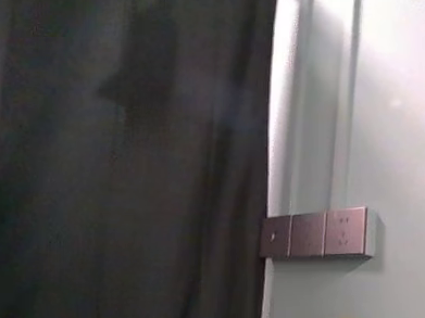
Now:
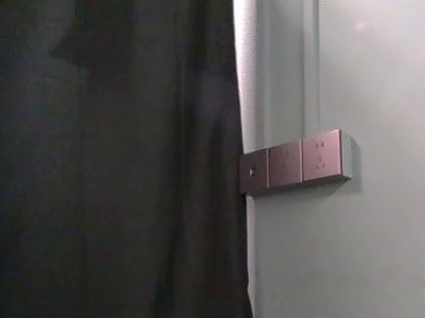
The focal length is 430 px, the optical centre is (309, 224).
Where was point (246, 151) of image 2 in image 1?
[270, 215]
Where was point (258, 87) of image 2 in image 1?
[288, 151]
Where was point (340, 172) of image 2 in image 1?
[363, 250]
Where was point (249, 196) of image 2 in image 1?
[269, 260]
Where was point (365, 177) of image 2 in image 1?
[388, 257]
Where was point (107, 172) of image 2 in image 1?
[130, 228]
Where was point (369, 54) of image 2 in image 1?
[401, 133]
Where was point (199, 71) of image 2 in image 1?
[231, 131]
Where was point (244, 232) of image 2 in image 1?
[260, 296]
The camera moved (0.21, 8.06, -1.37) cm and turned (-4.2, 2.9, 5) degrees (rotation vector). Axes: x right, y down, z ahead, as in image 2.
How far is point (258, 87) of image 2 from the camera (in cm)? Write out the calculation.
Same point in image 1: (288, 151)
Lens distortion: small
Without the rotation = (288, 151) rotated by (4.2, -2.9, -5) degrees = (258, 121)
Parallax in y = 121 - 87 = 34 px
Pixels from centre = 121 - 224 = -103 px
Depth = (focal length * move down - pixels from centre * move ahead) / parallax = (430 * 8.06 - (-103) * (-1.37)) / 34 = (3465.8 - 141.11) / 34 = 3324.69 / 34 = 97.8 cm
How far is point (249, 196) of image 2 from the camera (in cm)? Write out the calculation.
Same point in image 1: (269, 260)
Lens distortion: small
Without the rotation = (269, 260) rotated by (4.2, -2.9, -5) degrees = (249, 233)
Parallax in y = 233 - 196 = 37 px
Pixels from centre = 233 - 224 = 9 px
Depth = (focal length * move down - pixels from centre * move ahead) / parallax = (430 * 8.06 - 9 * (-1.37)) / 37 = (3465.8 - (-12.33)) / 37 = 3478.13 / 37 = 94.0 cm
